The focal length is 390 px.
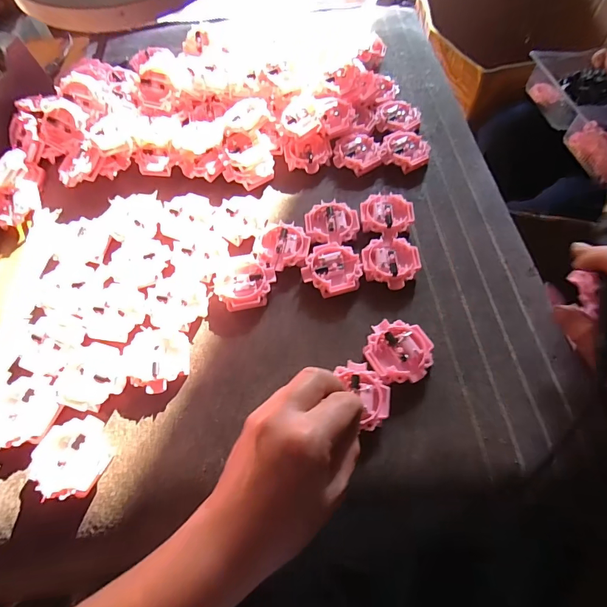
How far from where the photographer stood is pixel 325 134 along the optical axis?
443 mm

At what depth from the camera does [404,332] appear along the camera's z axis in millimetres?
325

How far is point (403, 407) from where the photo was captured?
0.310 m

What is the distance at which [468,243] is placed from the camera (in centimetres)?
38.5

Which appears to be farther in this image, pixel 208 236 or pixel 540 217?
pixel 540 217

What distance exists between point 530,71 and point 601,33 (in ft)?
1.250

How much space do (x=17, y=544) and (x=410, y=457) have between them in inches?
11.56

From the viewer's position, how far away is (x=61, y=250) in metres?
0.389

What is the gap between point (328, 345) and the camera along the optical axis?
33.6 cm

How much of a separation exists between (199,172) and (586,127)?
662 mm

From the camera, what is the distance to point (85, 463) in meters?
0.286

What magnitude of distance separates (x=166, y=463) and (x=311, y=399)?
0.130 metres

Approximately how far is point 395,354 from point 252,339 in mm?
122

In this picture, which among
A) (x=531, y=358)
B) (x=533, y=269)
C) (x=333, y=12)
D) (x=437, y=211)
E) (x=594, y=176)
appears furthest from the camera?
(x=594, y=176)

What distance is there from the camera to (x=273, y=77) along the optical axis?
445 mm

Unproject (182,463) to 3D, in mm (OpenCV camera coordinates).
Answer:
(-91, 120, 293)

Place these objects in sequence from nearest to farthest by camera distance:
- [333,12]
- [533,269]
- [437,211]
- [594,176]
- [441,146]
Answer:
[533,269] → [437,211] → [441,146] → [333,12] → [594,176]

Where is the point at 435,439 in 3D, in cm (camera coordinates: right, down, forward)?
(10.0, 10.3, 29.4)

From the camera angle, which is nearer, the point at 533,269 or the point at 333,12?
the point at 533,269

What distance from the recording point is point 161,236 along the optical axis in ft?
1.286

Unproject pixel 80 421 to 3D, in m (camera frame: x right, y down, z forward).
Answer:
(-0.171, 0.091, 0.299)

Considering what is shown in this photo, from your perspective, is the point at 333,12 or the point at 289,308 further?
the point at 333,12

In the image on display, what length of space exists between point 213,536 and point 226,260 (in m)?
0.230
